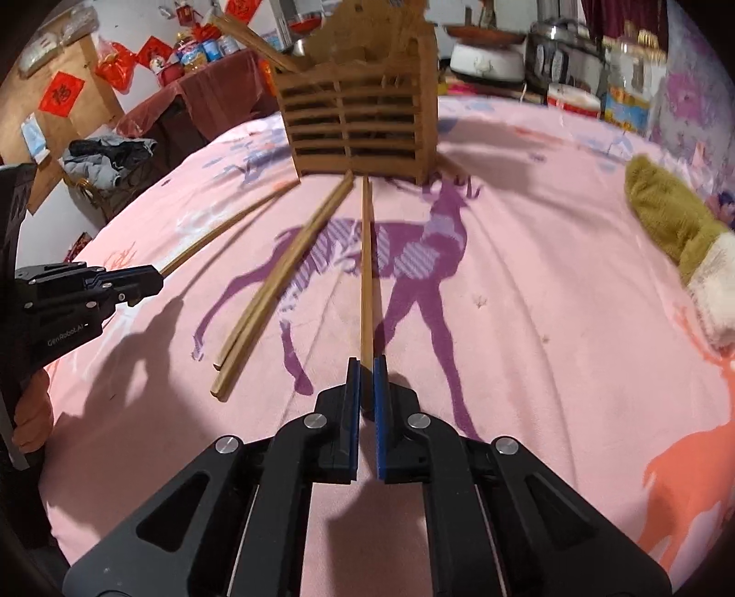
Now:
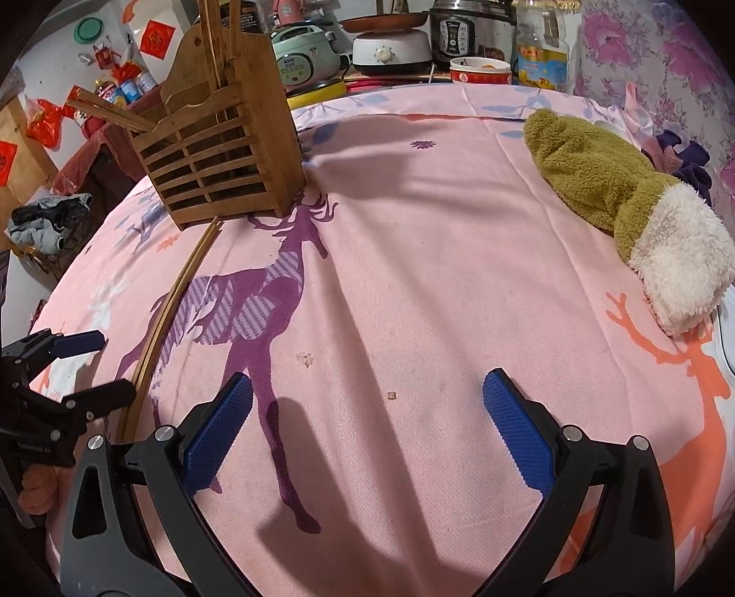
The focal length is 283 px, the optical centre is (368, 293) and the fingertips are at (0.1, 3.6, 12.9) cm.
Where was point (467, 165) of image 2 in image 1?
[575, 184]
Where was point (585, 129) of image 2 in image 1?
[668, 176]
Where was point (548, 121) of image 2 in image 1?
[645, 164]
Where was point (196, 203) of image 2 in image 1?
[332, 153]
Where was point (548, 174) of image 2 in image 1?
[638, 205]
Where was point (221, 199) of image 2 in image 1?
[362, 156]
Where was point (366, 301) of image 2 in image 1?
[522, 266]
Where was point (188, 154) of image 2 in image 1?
[341, 105]
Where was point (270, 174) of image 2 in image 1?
[422, 144]
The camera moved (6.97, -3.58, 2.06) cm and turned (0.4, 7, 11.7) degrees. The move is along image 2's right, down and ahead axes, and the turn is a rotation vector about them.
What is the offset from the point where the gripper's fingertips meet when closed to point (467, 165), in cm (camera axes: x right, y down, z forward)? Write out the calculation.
Same point in image 1: (575, 184)
Lens distortion: too large to triangulate
Depth by eye ≈ 21.3 cm
Right of the camera ≈ 8.5 cm
Down from the camera ≈ -10.9 cm
Offset = (right, down, depth) - fingertips = (8.5, -10.9, 21.3) - (0.1, 3.6, 12.9) = (8.4, -14.5, 8.4) cm
Would the fingertips close on that exact spot? no
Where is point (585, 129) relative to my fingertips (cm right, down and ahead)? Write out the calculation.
Same point in image 1: (668, 176)
Lens distortion: too large to triangulate
Depth by eye ≈ 14.0 cm
Right of the camera ≈ 16.6 cm
Down from the camera ≈ -12.6 cm
Offset = (right, down, depth) - fingertips = (16.6, -12.6, 14.0) - (0.1, 3.6, 12.9) = (16.5, -16.2, 1.1) cm
Would the fingertips close on that exact spot? no
